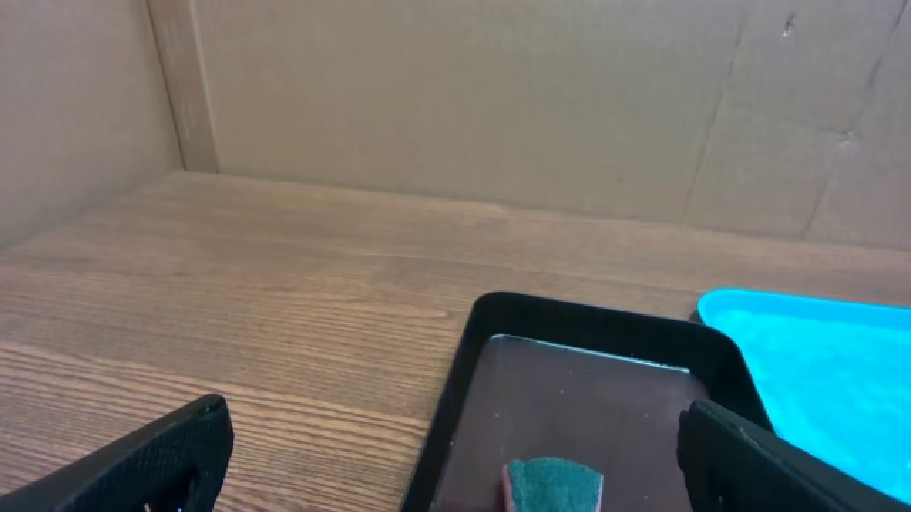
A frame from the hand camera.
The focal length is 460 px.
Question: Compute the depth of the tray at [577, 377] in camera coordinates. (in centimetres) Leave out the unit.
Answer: 33.7

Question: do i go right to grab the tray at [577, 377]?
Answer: Yes.

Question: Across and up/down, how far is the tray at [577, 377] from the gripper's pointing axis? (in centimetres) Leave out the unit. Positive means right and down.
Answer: (8.8, 15.5)

